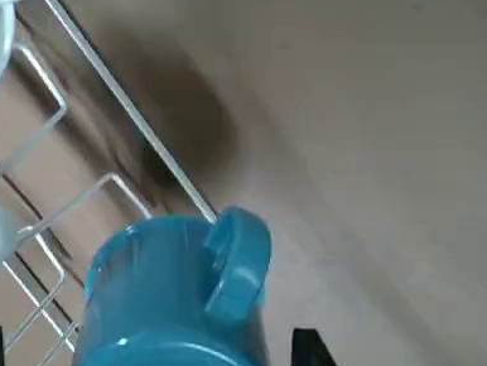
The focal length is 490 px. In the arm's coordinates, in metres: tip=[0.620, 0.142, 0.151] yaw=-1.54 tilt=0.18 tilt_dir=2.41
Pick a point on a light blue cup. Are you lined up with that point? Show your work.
Light blue cup: pixel (174, 361)
Where the gripper would land: (150, 336)
Error right in the picture ~ 0.010 m
Error up in the picture ~ 0.003 m
Picture right, in the arm's axes = (cos(yaw), sin(yaw)) = (cos(-1.54), sin(-1.54)) = (0.031, -1.000)
Picture up, in the arm's axes = (-sin(yaw), cos(yaw)) = (1.000, 0.031)
Move = error right * picture right + error up * picture up = 0.010 * (0.031, -1.000) + 0.003 * (1.000, 0.031) = (0.003, -0.010) m
Target = tip + move = (0.620, 0.142) + (0.003, -0.010) = (0.623, 0.132) m
Distance to move = sqrt(0.003**2 + (-0.010)**2) = 0.010 m
Lined up (within 0.02 m)? 0.010 < 0.02, so yes
